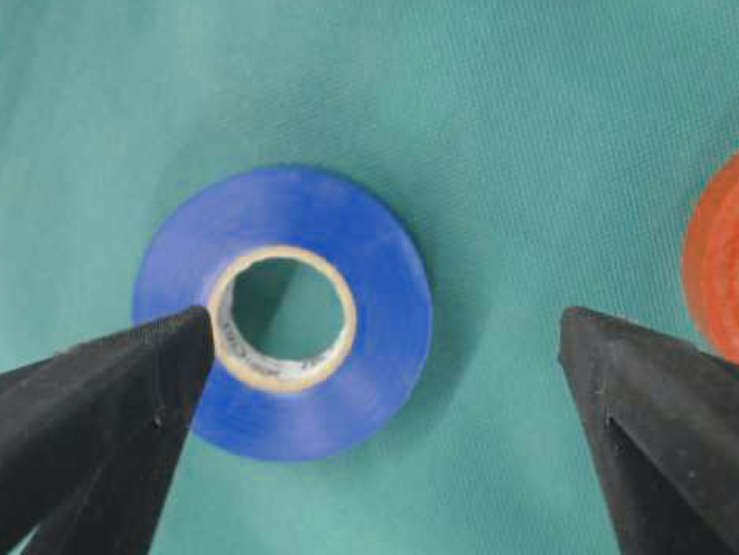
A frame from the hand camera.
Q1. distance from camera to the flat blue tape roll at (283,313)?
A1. 26.2 cm

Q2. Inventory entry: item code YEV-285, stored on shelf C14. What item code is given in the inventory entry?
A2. YEV-285

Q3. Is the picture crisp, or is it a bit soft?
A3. The picture is a bit soft, with little fine detail showing.

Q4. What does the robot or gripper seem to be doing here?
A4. It seems to be lining up its open gripper to pick up a roll of blue tape.

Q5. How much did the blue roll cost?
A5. Can't tell from the photo.

